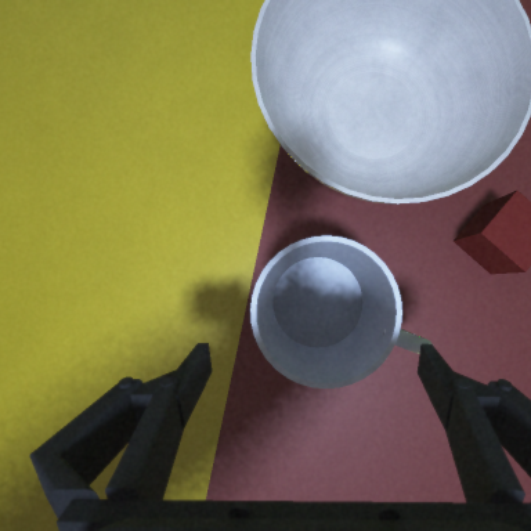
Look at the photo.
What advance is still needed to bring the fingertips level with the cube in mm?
~106 millimetres
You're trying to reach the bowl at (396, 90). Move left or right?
right
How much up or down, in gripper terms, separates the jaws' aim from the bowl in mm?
up by 142 millimetres
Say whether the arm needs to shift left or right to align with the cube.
right
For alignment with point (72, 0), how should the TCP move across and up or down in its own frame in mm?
left by 217 millimetres, then up by 218 millimetres
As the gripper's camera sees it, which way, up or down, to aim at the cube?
up
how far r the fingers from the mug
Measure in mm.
~120 millimetres
